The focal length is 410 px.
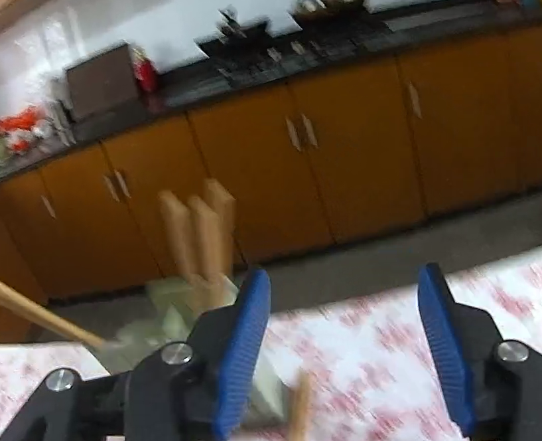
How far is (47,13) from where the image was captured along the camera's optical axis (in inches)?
70.39

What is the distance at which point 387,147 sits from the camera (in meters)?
1.41

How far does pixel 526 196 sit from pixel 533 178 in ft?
0.37

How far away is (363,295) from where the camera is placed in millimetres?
1388

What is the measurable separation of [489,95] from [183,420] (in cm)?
151.6

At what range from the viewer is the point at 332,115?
136.5 cm

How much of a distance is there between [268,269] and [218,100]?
0.73m

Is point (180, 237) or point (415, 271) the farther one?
point (415, 271)

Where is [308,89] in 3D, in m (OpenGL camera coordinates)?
(0.119, 0.442, -1.329)

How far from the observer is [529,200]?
146.4 cm

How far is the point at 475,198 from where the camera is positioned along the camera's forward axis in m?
1.48

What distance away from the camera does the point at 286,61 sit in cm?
140.7

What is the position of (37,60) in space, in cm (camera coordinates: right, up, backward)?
(-136.9, 83.4, -191.3)

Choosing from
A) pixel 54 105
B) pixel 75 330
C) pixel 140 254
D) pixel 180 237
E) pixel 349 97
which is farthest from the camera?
pixel 54 105

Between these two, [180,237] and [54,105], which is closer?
[180,237]

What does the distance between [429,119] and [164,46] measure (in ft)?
4.26

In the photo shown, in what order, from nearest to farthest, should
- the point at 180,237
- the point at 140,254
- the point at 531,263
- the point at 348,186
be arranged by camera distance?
the point at 180,237 → the point at 531,263 → the point at 348,186 → the point at 140,254

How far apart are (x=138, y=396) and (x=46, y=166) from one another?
1768mm

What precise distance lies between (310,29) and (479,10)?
77.1cm

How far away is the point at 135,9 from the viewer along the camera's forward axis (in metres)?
1.75

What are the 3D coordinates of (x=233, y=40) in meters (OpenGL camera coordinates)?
(-0.158, 0.657, -1.406)

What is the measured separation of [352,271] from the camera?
152.6cm
